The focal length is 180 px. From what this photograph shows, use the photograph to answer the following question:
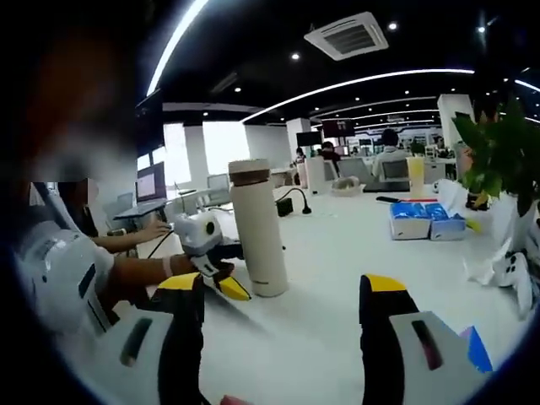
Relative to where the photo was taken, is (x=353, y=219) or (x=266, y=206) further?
(x=353, y=219)

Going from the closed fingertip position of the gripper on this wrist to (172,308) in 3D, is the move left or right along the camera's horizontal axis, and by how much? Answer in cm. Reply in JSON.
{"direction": "left", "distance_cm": 6.2}

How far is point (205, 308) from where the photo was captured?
9.71 inches

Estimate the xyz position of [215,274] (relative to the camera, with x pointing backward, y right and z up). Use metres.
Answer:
(-0.236, -0.096, -0.118)

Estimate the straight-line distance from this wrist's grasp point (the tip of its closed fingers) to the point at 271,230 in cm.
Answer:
12.8

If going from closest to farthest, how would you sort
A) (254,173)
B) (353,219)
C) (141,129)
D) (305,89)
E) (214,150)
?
1. (254,173)
2. (353,219)
3. (141,129)
4. (305,89)
5. (214,150)

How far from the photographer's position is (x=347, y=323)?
18.4 centimetres

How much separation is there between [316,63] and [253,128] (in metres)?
3.341

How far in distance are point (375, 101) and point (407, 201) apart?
5299 mm

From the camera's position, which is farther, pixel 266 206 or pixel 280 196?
pixel 280 196

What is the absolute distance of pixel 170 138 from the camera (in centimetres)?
406.3

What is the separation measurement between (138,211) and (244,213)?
35.60 inches

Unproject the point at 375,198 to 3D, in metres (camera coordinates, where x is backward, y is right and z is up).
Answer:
(-0.720, 0.428, -0.012)

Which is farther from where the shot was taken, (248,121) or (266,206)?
(248,121)

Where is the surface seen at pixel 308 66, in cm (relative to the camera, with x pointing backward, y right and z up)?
(-293.7, 59.2, 268.5)

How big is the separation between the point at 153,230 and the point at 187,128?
488.4 cm

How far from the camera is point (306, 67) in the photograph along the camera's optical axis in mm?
2966

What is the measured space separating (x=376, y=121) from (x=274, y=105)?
3412mm

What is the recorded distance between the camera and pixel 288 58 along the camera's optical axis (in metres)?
2.630

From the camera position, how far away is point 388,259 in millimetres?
298

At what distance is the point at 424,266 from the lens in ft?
0.774

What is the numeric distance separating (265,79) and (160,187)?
3.656 meters

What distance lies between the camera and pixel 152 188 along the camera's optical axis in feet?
3.051

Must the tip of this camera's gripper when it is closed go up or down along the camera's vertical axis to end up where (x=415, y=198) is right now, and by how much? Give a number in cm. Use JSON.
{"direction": "up", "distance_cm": 4.4}

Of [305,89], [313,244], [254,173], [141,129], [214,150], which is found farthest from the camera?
[214,150]

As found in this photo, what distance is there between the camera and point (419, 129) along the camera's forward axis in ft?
13.729

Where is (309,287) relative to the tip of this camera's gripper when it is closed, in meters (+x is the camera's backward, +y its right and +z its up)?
(-0.153, 0.040, -0.105)
